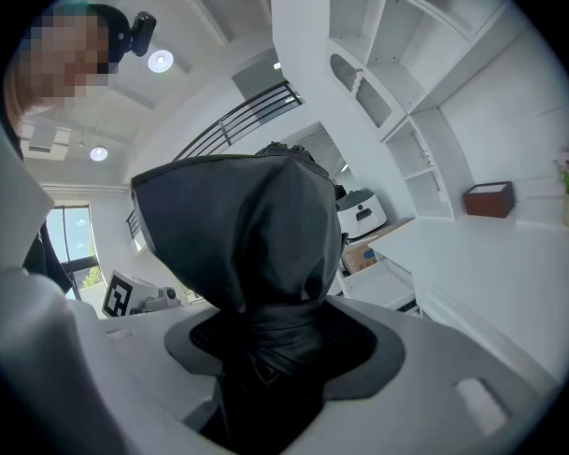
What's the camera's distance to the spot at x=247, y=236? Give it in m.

0.07

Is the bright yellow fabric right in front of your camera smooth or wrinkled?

The fabric in front of my camera is black, not yellow, and it has some wrinkles.

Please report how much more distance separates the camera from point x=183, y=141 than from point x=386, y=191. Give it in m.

1.19

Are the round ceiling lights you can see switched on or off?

The round ceiling lights are switched on.

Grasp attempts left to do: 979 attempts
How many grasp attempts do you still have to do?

979 attempts

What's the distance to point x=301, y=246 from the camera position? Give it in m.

0.08

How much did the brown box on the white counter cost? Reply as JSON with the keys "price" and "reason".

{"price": null, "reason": "I can't tell the price from the photo."}

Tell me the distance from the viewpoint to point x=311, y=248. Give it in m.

0.08

